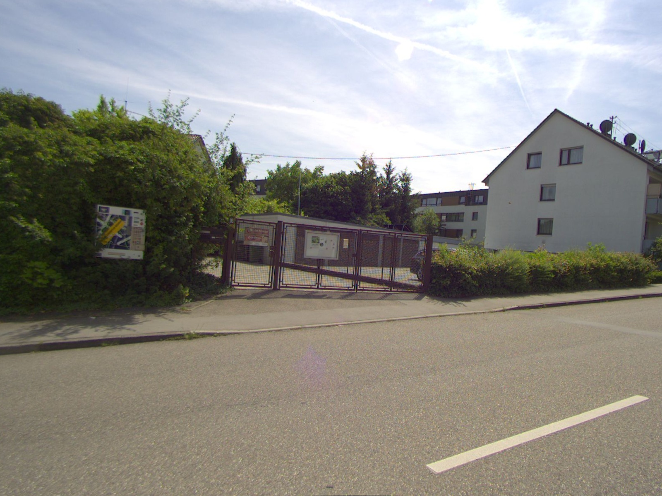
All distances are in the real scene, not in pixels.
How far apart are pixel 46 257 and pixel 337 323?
5.72m

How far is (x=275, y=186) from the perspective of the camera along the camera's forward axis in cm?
4622

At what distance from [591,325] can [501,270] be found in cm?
440

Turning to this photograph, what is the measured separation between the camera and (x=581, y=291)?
12607mm

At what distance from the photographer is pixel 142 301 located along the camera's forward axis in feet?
28.2

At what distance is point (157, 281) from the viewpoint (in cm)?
922

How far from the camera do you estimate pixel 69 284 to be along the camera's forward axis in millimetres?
8382

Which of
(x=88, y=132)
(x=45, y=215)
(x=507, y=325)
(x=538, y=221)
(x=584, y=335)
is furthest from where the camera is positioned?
(x=538, y=221)

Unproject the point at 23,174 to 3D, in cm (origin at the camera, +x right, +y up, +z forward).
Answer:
(-577, 132, 808)

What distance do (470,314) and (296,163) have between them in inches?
1601

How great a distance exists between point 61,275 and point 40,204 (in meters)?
1.37

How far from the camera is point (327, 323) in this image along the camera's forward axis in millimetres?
8064

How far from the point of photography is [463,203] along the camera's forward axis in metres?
70.0

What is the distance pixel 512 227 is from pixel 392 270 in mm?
26703

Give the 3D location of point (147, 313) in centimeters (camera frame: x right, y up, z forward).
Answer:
(-345, -120, 792)

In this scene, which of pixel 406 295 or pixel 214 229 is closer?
pixel 214 229

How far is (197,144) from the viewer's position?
903 centimetres

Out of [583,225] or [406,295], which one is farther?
[583,225]

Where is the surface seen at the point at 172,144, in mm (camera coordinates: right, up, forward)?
(-3791, 2376, 10072)

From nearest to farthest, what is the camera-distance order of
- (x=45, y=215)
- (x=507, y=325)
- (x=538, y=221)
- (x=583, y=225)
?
(x=507, y=325) < (x=45, y=215) < (x=583, y=225) < (x=538, y=221)

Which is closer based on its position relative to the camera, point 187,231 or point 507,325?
point 507,325

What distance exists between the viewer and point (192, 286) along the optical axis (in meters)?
9.63

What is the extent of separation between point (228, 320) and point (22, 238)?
410 centimetres
